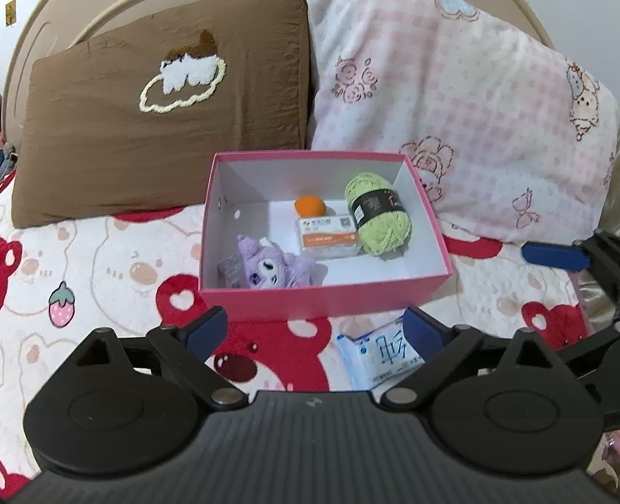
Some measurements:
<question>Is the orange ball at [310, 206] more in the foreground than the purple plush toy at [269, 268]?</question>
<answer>No.</answer>
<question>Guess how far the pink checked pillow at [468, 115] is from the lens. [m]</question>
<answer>0.369</answer>
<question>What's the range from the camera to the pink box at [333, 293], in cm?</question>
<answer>31.4</answer>
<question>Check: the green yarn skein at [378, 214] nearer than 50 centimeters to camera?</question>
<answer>Yes.</answer>
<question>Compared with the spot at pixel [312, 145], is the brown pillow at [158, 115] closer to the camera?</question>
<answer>Yes.</answer>
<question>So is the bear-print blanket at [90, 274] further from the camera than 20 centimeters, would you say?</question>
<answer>Yes.</answer>
